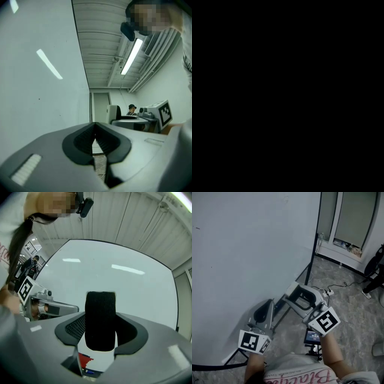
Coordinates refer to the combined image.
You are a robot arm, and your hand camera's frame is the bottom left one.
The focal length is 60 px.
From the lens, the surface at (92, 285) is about 0.28 m away.
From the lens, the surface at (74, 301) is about 0.26 m away.
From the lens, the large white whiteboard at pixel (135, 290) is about 0.25 m away.
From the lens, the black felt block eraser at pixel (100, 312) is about 0.10 m away.
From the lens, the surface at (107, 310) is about 0.10 m away.
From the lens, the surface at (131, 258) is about 0.33 m away.
